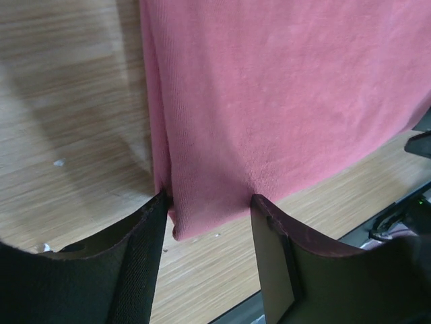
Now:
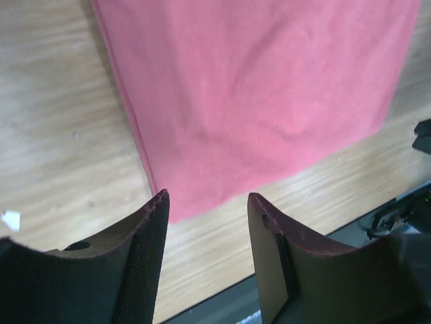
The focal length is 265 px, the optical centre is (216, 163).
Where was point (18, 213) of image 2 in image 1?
hidden
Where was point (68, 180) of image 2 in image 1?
hidden
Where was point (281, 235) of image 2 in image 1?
on the gripper
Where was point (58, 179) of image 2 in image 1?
hidden
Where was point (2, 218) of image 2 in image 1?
hidden
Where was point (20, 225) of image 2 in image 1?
hidden
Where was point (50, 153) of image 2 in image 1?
hidden
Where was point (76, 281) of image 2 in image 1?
on the gripper
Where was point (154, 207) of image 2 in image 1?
on the gripper
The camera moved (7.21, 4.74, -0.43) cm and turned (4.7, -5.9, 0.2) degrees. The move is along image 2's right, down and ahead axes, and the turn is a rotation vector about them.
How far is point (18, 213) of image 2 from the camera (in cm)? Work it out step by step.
Match in image 1: hidden, so can't triangulate
Estimated depth ~ 16.7 cm
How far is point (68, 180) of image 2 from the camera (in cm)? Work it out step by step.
Match in image 1: hidden, so can't triangulate
Estimated depth ~ 17.1 cm
